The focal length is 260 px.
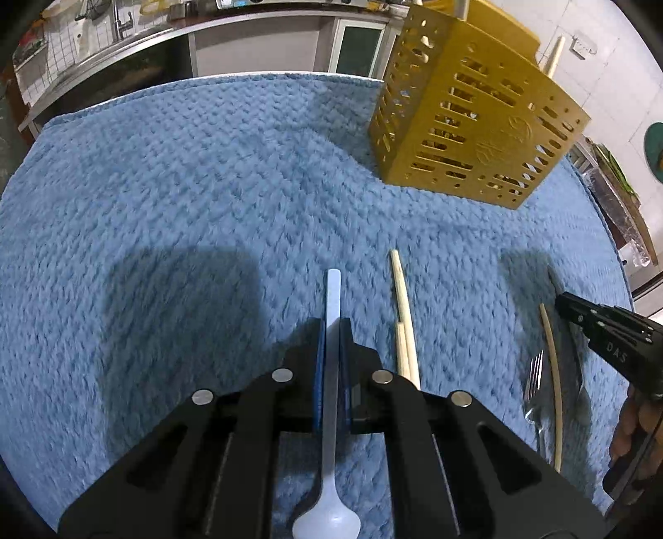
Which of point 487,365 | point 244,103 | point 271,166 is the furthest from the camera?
point 244,103

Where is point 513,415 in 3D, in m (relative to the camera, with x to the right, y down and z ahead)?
(0.122, 0.101, 0.116)

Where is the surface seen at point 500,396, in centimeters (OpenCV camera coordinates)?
(10.8, 8.5, 12.1)

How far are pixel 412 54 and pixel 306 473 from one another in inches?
9.67

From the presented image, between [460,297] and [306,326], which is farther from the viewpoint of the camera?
[460,297]

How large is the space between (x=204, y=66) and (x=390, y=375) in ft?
3.28

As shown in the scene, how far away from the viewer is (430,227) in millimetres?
168

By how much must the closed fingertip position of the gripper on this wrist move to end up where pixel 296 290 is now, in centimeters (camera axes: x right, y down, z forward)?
(-1.8, -2.1, 0.2)

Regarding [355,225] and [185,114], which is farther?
[185,114]

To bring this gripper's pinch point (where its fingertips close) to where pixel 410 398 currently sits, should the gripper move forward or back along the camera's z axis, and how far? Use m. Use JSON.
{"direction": "back", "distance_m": 0.063}

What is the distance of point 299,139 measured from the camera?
0.612 ft

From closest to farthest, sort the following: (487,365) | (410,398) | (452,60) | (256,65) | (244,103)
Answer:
(410,398), (452,60), (487,365), (244,103), (256,65)

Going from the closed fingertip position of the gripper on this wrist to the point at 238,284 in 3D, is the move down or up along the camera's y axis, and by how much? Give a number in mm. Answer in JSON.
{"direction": "up", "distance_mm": 24}

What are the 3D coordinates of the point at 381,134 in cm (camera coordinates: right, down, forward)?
(4.0, -10.1, 18.0)

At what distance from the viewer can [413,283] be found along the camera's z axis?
0.479ft

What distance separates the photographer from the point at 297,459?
3.72 inches

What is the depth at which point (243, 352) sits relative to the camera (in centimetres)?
11.4

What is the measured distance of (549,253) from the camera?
0.622ft

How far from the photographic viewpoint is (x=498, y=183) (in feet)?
0.57

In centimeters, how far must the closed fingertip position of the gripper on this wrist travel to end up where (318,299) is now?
1.8

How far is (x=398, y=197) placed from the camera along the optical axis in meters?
0.17

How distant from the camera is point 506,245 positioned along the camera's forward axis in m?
0.18

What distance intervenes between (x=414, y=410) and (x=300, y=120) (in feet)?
0.73

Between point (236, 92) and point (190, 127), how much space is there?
7.5 centimetres

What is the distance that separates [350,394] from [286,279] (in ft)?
0.25

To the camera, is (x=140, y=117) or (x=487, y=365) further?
(x=140, y=117)

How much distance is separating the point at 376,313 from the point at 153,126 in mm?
256
